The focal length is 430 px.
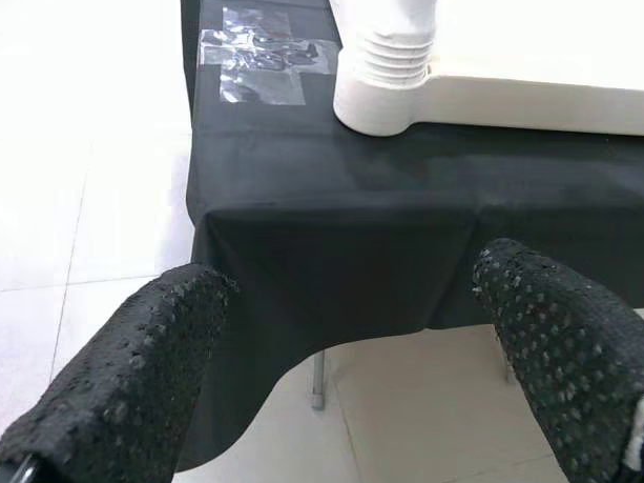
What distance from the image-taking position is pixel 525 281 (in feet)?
0.273

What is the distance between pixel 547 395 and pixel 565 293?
0.059 ft

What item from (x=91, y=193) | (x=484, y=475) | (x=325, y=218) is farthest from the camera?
(x=91, y=193)

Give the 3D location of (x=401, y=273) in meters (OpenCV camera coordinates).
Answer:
(0.057, 0.023, 0.304)

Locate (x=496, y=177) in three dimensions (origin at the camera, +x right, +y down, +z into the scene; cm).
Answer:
(12.6, -4.6, 30.6)

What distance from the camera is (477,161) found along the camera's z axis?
0.311m

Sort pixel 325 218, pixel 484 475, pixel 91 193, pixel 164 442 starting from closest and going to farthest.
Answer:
pixel 164 442
pixel 325 218
pixel 484 475
pixel 91 193

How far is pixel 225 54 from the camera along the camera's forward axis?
1.123 ft

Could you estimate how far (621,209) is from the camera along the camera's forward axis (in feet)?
1.040

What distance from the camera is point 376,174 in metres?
0.282

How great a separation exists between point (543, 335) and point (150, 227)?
3.395 feet

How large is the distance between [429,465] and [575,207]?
2.131 feet

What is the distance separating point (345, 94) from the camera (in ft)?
0.919

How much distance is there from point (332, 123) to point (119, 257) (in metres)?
0.797

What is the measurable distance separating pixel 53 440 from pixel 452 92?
29.3 cm

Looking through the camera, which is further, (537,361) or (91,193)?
(91,193)

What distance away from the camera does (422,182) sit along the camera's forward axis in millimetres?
287

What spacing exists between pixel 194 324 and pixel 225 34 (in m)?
0.345

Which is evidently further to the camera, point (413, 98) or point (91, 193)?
point (91, 193)

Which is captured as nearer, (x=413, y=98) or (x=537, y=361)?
(x=537, y=361)

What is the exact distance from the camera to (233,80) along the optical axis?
321 mm

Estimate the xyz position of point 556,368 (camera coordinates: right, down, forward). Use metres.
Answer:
(0.040, 0.022, 0.072)

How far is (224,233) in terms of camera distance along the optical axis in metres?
0.249
